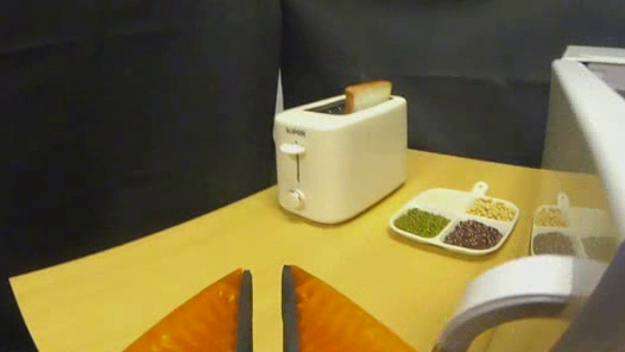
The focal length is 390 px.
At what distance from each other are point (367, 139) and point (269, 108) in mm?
549

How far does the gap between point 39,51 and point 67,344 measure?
601mm

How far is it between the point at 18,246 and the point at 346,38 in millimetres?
911

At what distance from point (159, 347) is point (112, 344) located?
0.832 ft

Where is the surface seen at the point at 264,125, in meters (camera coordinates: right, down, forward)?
(-0.123, -0.148, 0.990)

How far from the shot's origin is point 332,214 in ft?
1.605

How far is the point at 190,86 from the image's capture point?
2.691 ft

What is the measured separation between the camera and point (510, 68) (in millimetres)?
686

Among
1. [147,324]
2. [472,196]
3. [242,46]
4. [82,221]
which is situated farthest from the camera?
[242,46]

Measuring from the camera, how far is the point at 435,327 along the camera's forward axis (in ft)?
1.019

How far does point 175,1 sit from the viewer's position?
28.77 inches

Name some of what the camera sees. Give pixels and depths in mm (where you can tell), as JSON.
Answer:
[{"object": "wooden table", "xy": [163, 270], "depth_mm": 393}, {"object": "curved handle", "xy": [506, 294]}, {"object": "white toaster", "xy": [340, 157], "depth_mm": 463}]

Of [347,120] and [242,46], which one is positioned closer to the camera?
[347,120]

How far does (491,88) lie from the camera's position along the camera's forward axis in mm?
724

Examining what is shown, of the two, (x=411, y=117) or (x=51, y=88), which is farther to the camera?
(x=411, y=117)

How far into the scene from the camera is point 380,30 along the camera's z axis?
818mm

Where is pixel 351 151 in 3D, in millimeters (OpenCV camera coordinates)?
(47, -33, 468)

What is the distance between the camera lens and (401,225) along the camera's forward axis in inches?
18.53
